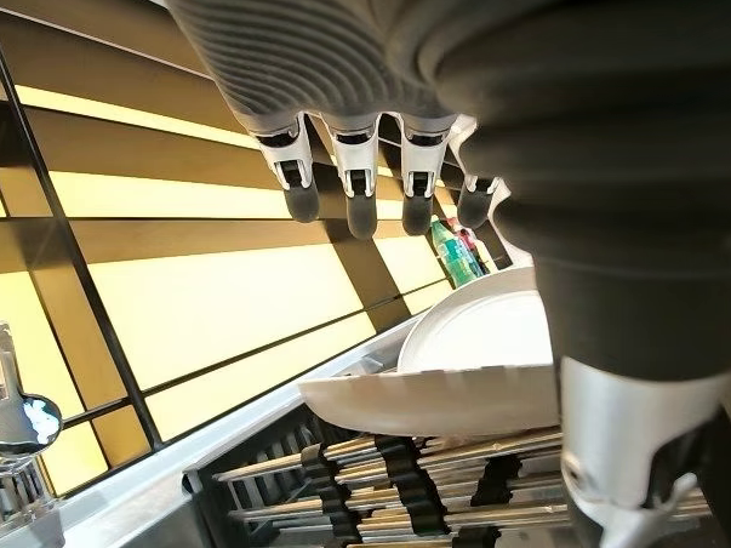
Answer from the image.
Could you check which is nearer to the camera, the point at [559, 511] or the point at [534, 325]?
the point at [559, 511]

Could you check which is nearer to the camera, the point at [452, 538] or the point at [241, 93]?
the point at [241, 93]

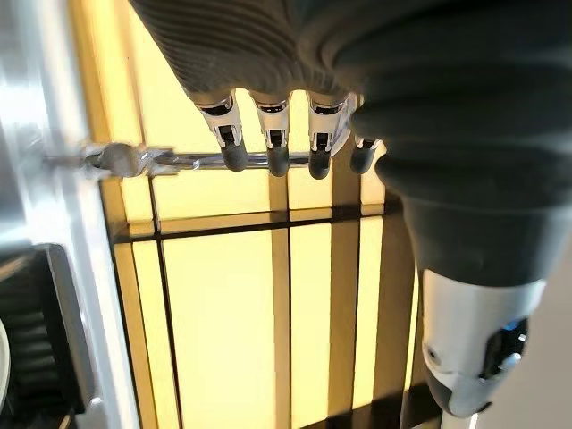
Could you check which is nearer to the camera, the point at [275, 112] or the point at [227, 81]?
the point at [227, 81]

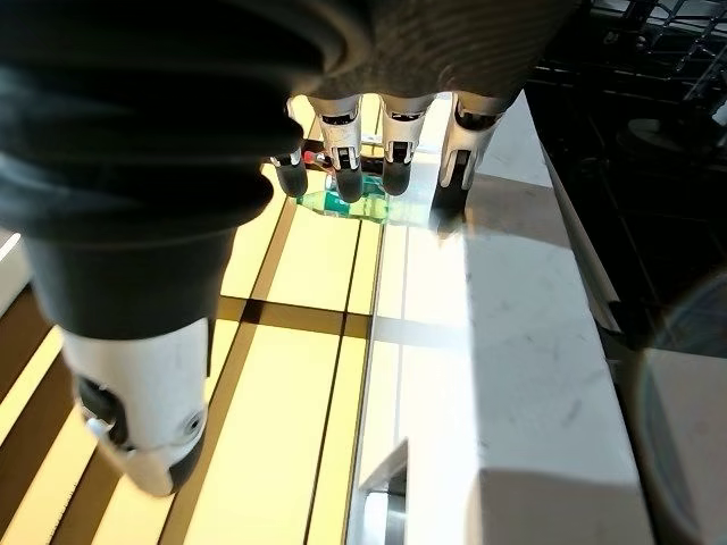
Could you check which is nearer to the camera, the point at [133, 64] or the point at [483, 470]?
the point at [133, 64]

